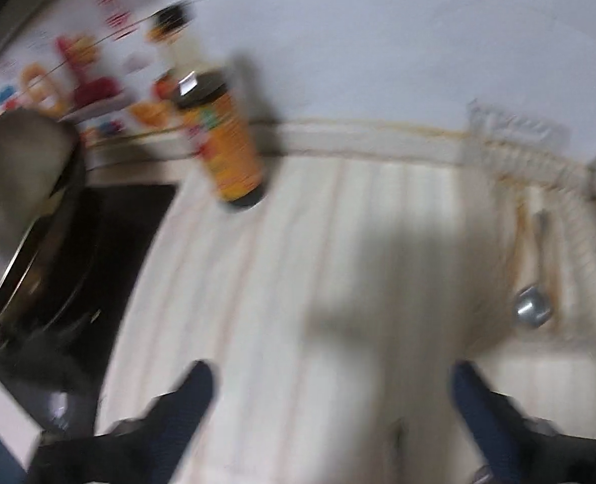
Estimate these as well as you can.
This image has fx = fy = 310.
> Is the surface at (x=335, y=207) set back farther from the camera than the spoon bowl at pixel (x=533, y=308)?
yes
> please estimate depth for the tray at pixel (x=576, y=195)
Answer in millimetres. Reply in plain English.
The distance between the lens and the tray at pixel (x=576, y=195) is 294 mm.
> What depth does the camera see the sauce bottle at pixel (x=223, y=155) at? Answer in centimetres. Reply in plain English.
The range from the camera to the sauce bottle at pixel (x=223, y=155) is 29.9 cm.
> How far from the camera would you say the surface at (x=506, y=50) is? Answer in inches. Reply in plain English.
The camera sees the surface at (x=506, y=50) at a depth of 8.3 in.
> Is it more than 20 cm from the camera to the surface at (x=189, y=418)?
no
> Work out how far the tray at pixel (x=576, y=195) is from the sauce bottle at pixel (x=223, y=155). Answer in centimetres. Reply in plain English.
The distance separating the tray at pixel (x=576, y=195) and the sauce bottle at pixel (x=223, y=155) is roughly 45.1 cm.
